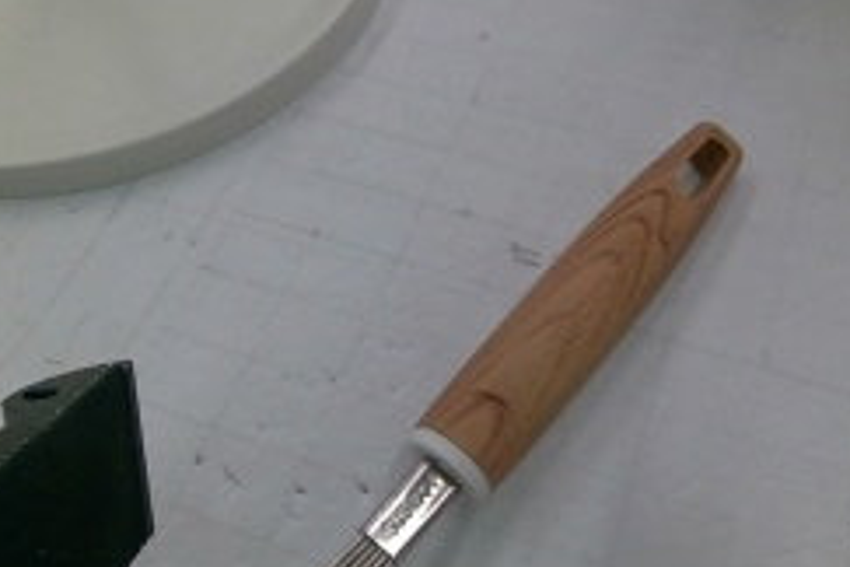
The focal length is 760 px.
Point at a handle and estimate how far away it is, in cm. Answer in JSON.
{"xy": [522, 376], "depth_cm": 15.9}
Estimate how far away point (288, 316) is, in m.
0.192
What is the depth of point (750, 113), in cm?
22.1
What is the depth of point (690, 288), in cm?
19.4
